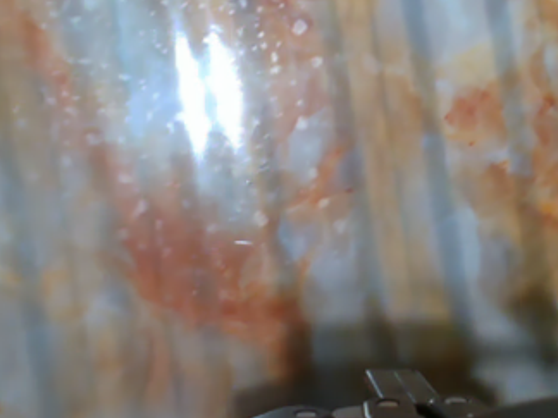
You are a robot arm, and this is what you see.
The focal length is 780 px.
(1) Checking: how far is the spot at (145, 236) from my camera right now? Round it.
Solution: Looks like 42 centimeters.
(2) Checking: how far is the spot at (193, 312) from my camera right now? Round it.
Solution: Looks like 42 centimeters.
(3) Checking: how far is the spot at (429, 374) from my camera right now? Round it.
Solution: Looks like 43 centimeters.
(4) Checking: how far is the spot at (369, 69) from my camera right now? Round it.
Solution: Looks like 42 centimeters.
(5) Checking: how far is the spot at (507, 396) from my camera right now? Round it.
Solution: Looks like 43 centimeters.
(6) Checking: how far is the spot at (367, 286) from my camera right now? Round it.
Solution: Looks like 42 centimeters.
